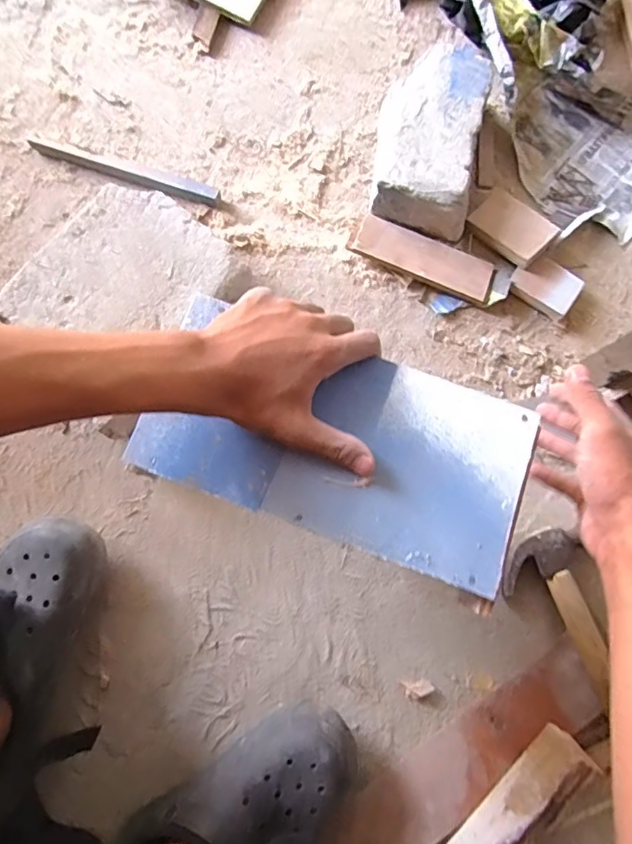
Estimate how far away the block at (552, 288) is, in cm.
62.4
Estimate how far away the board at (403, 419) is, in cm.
35.8
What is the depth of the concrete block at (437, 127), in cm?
62.6
